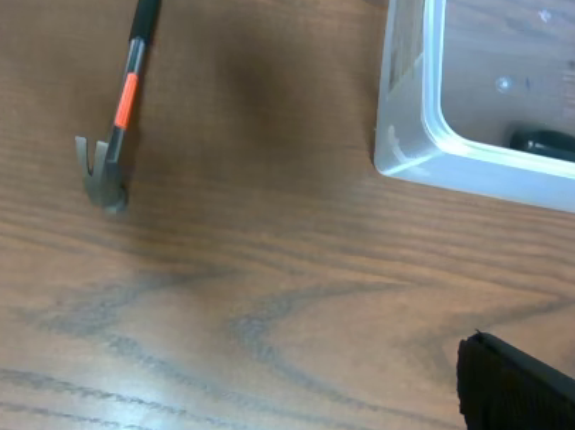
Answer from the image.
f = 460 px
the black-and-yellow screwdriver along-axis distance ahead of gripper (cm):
21.6
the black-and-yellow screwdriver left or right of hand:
right
